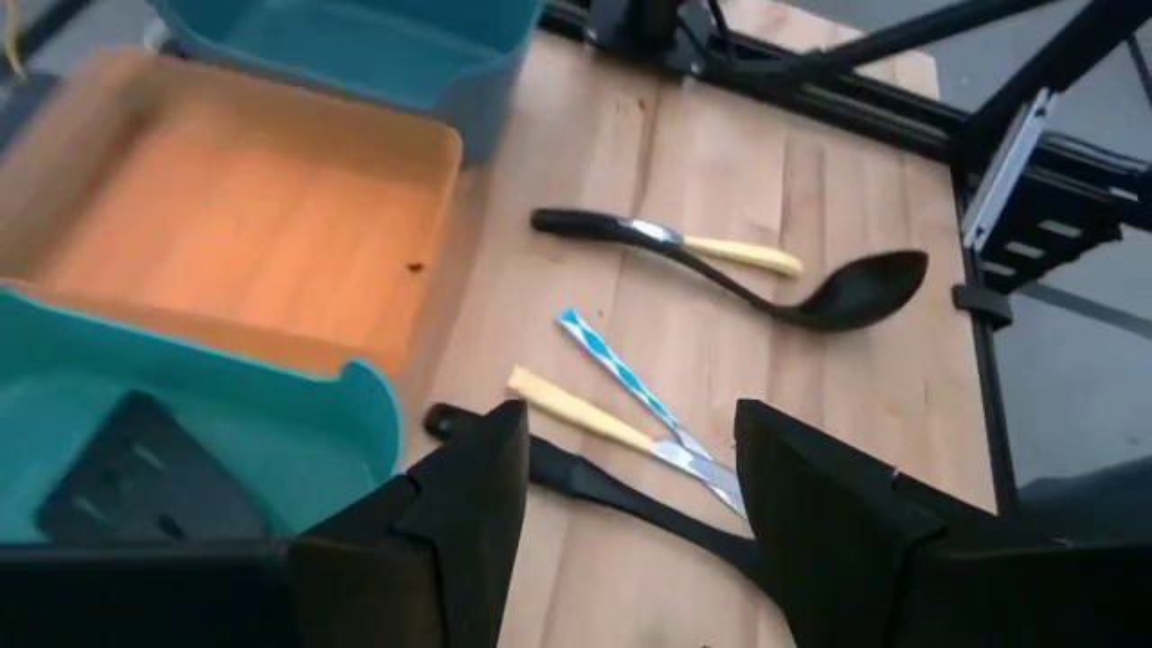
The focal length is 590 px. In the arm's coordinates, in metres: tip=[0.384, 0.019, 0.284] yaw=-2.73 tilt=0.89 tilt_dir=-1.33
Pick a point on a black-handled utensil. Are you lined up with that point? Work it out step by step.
Black-handled utensil: pixel (562, 470)
Where the gripper would land if lowered vertically: (504, 595)
Offset right in the picture ≈ 0.031 m
Offset up in the picture ≈ 0.073 m
Picture right, in the arm's axes = (cos(yaw), sin(yaw)) = (cos(-2.73), sin(-2.73)) = (-0.916, -0.400)
Picture up, in the arm's axes = (-sin(yaw), cos(yaw)) = (0.400, -0.916)
Move = offset right * picture right + offset up * picture up = 0.031 * (-0.916, -0.400) + 0.073 * (0.400, -0.916) = (0.001, -0.079) m
Target = tip + move = (0.384, 0.019) + (0.001, -0.079) = (0.385, -0.060) m
Distance to move = sqrt(0.001^2 + (-0.079)^2) = 0.079 m
Lined up (within 0.02 m)? 0.079 >= 0.02, so no
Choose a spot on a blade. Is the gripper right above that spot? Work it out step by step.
Blade: pixel (674, 452)
Where the gripper would land if lowered vertically: (504, 595)
Offset right in the picture ≈ 0.114 m
Offset up in the picture ≈ 0.095 m
Picture right, in the arm's axes = (cos(yaw), sin(yaw)) = (cos(-2.73), sin(-2.73)) = (-0.916, -0.400)
Picture up, in the arm's axes = (-sin(yaw), cos(yaw)) = (0.400, -0.916)
Move = offset right * picture right + offset up * picture up = 0.114 * (-0.916, -0.400) + 0.095 * (0.400, -0.916) = (-0.066, -0.133) m
Target = tip + move = (0.384, 0.019) + (-0.066, -0.133) = (0.318, -0.114) m
Distance to move = sqrt((-0.066)^2 + (-0.133)^2) = 0.148 m
Lined up (within 0.02 m)? 0.148 >= 0.02, so no
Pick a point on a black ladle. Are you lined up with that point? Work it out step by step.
Black ladle: pixel (866, 290)
Where the gripper would land if lowered vertically: (504, 595)
Offset right in the picture ≈ 0.273 m
Offset up in the picture ≈ 0.225 m
Picture right, in the arm's axes = (cos(yaw), sin(yaw)) = (cos(-2.73), sin(-2.73)) = (-0.916, -0.400)
Picture up, in the arm's axes = (-sin(yaw), cos(yaw)) = (0.400, -0.916)
Move = offset right * picture right + offset up * picture up = 0.273 * (-0.916, -0.400) + 0.225 * (0.400, -0.916) = (-0.160, -0.315) m
Target = tip + move = (0.384, 0.019) + (-0.160, -0.315) = (0.224, -0.296) m
Distance to move = sqrt((-0.160)^2 + (-0.315)^2) = 0.353 m
Lined up (within 0.02 m)? 0.353 >= 0.02, so no
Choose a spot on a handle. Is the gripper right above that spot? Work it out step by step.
Handle: pixel (765, 258)
Where the gripper would land if lowered vertically: (504, 595)
Offset right in the picture ≈ 0.208 m
Offset up in the picture ≈ 0.271 m
Picture right, in the arm's axes = (cos(yaw), sin(yaw)) = (cos(-2.73), sin(-2.73)) = (-0.916, -0.400)
Picture up, in the arm's axes = (-sin(yaw), cos(yaw)) = (0.400, -0.916)
Move = offset right * picture right + offset up * picture up = 0.208 * (-0.916, -0.400) + 0.271 * (0.400, -0.916) = (-0.082, -0.331) m
Target = tip + move = (0.384, 0.019) + (-0.082, -0.331) = (0.302, -0.312) m
Distance to move = sqrt((-0.082)^2 + (-0.331)^2) = 0.341 m
Lined up (within 0.02 m)? 0.341 >= 0.02, so no
